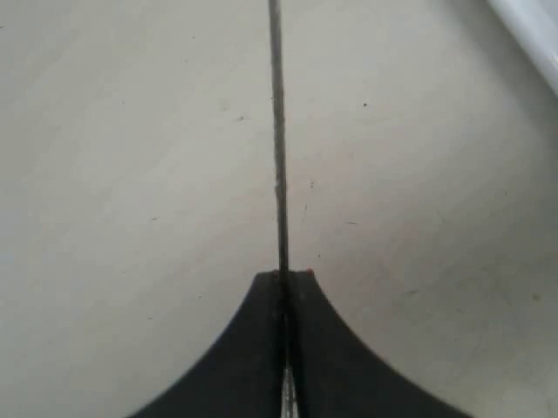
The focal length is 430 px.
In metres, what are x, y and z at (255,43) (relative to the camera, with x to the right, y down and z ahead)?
(-0.013, -0.088, 0.260)

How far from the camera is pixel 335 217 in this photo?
9.18 inches

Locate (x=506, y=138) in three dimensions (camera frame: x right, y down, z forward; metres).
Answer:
(0.111, -0.025, 0.211)

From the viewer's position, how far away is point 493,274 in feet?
0.678

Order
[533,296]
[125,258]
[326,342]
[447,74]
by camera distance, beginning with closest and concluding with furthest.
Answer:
[326,342]
[533,296]
[447,74]
[125,258]

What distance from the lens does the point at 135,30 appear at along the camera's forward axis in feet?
0.948

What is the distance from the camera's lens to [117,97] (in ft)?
0.946

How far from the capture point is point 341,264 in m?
0.230

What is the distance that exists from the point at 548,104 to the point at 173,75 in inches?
8.26

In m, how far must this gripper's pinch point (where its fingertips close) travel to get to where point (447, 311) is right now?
0.126

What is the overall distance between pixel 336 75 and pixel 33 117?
21.9 centimetres

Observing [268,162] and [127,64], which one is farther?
[127,64]

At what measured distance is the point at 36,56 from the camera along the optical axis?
12.40 inches

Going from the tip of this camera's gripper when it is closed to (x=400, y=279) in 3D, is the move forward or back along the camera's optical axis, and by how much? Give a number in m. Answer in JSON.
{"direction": "forward", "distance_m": 0.100}

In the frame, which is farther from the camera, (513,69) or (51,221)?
(51,221)

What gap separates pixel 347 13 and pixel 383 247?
0.433 ft

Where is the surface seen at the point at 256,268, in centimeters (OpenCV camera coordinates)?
(-1.1, 4.5, 24.5)

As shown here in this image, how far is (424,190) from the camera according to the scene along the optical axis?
0.723ft

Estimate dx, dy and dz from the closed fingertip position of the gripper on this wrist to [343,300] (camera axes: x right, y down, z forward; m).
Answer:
(0.034, 0.027, 0.108)

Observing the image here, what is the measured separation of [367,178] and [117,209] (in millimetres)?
160

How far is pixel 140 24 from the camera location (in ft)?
0.945

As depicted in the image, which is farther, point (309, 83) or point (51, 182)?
point (51, 182)

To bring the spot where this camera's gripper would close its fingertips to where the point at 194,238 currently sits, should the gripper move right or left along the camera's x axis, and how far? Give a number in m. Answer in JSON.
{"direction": "left", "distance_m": 0.051}

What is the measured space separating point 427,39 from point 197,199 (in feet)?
0.515

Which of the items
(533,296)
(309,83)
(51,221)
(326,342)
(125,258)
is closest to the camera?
(326,342)

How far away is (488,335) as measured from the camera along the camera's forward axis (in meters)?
0.205

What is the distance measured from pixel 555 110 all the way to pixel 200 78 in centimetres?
19.4
